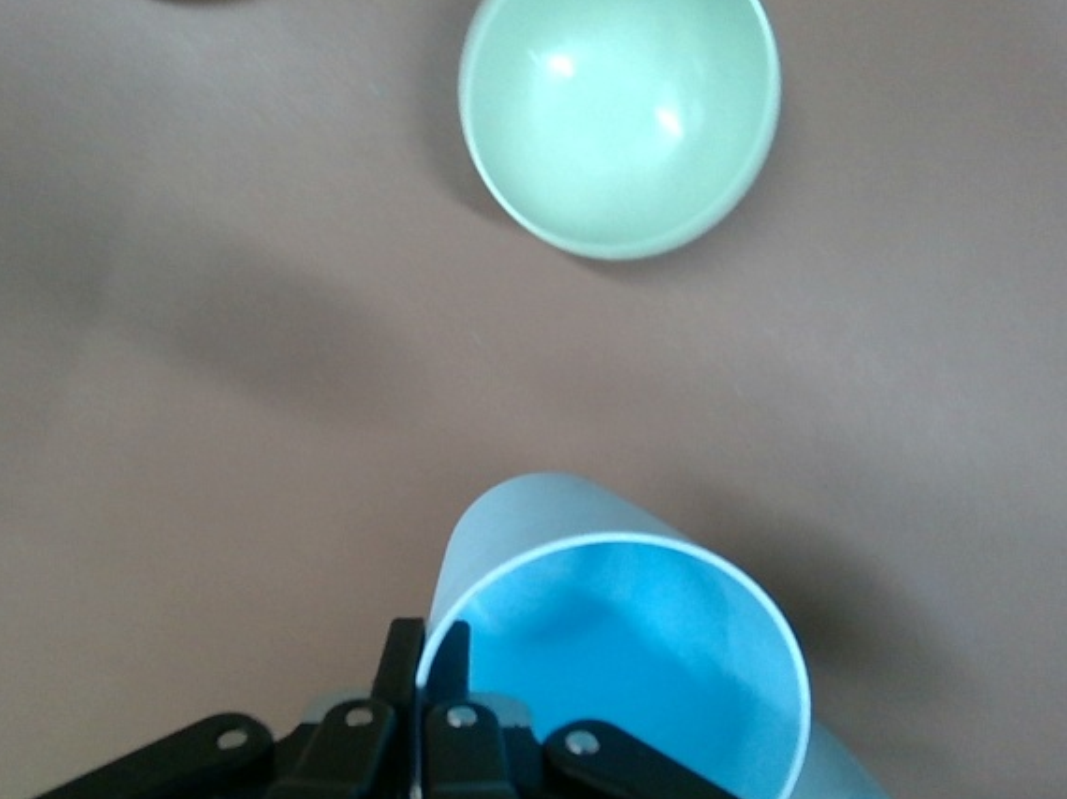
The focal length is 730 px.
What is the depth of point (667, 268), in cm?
37.9
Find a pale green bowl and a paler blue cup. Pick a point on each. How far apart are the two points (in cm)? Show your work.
Pale green bowl: pixel (620, 77), depth ≈ 34.9 cm
Paler blue cup: pixel (603, 616), depth ≈ 22.4 cm
Gap in the image plane ≈ 22.8 cm
Depth gap = 34.9 - 22.4 = 12.5 cm
Straight-line distance = √(gap in the image plane² + depth gap²) = √(22.8² + 12.5²) = 26.0 cm
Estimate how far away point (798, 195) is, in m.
0.367
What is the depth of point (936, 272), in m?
0.373
